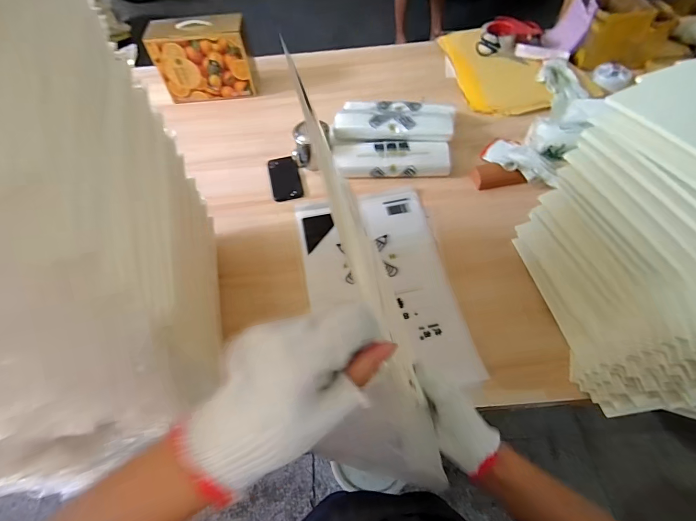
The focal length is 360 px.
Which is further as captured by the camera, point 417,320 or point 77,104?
point 417,320

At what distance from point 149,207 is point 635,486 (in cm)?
152.2

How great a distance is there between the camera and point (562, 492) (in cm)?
37.7

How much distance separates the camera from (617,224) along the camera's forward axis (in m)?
0.496

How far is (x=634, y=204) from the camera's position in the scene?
469 mm

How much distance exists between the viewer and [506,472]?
1.336 feet

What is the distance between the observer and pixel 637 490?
43.24 inches

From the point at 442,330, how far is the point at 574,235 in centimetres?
26.8

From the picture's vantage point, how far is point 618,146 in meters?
0.478

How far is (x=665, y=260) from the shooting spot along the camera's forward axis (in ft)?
1.448

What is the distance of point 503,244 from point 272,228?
51.0 centimetres

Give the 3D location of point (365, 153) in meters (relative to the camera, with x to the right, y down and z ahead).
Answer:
(0.043, -0.263, 0.896)

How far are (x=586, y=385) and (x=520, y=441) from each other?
0.877 metres

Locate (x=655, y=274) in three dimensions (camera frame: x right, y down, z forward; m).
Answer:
(0.382, 0.018, 0.454)

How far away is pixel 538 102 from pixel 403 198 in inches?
20.48

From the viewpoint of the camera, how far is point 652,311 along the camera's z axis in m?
0.465

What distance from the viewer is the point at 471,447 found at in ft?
1.358

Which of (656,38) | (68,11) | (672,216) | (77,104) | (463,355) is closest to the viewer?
(77,104)

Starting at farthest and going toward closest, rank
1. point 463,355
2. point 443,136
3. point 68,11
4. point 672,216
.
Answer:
point 443,136
point 463,355
point 672,216
point 68,11

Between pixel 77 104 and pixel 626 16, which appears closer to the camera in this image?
pixel 77 104

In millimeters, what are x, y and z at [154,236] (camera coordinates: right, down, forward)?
(-197, -24, 363)

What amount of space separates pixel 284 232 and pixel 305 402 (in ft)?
2.026

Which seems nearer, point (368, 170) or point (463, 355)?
point (463, 355)
